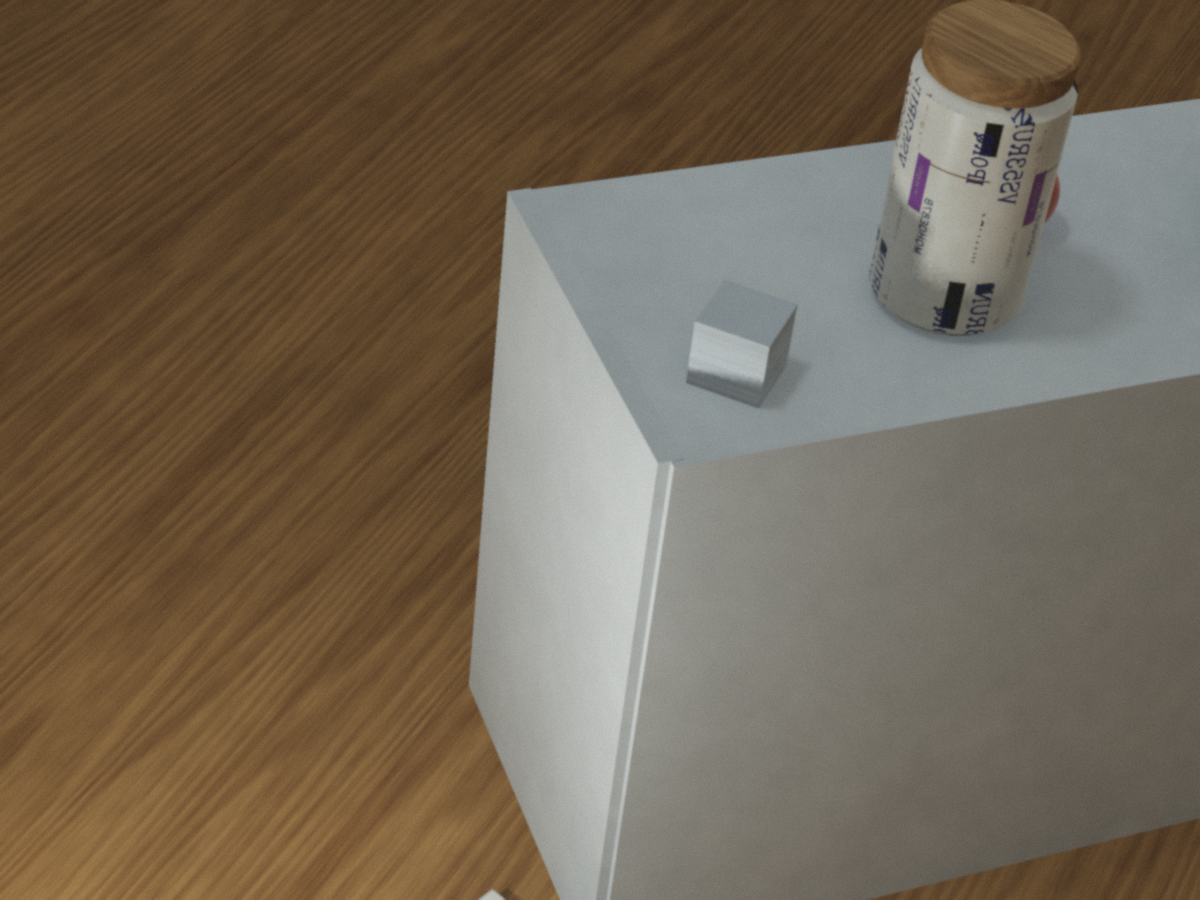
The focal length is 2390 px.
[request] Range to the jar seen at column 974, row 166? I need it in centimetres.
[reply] Roughly 101.4 centimeters.
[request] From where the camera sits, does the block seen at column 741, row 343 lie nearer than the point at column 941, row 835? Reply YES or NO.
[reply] YES.
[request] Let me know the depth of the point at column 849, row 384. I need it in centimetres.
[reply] That's 104.8 centimeters.
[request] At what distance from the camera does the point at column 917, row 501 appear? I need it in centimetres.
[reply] It's roughly 106.6 centimeters from the lens.
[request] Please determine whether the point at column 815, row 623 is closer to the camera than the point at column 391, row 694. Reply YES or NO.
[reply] YES.
